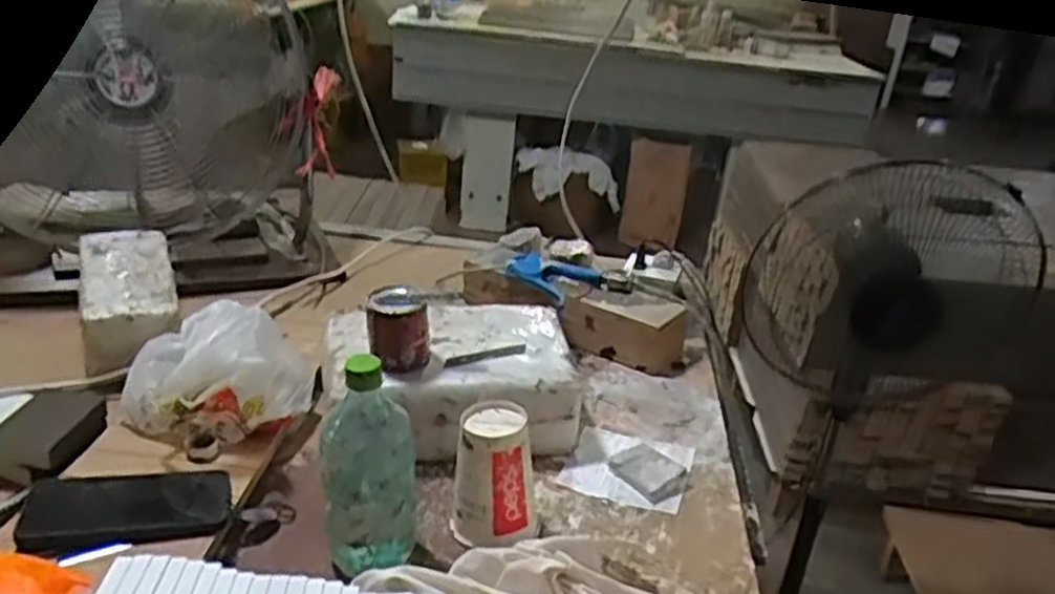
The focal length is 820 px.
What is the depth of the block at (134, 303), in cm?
105.6
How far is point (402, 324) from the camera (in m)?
0.858
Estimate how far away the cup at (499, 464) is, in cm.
77.7
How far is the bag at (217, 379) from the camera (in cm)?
88.7
